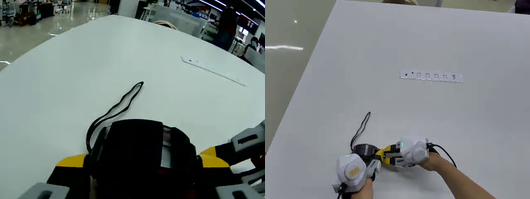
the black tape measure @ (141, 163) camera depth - 72 millimetres.
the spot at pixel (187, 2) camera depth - 4362 millimetres.
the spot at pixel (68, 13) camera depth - 3796 millimetres.
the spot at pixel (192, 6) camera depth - 4263 millimetres.
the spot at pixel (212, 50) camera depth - 677 millimetres.
